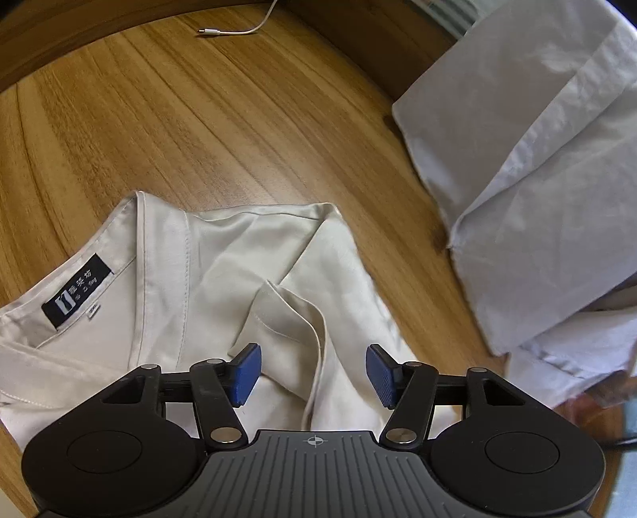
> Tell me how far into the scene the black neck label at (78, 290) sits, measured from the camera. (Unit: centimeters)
~14.7 centimeters.
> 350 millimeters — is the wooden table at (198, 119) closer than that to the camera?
Yes.
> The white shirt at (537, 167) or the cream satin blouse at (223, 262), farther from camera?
The white shirt.
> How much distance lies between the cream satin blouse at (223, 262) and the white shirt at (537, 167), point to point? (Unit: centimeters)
~30.4 centimeters.
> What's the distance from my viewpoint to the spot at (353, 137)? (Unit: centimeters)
~29.6 centimeters.
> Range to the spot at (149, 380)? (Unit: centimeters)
~7.9 centimeters.
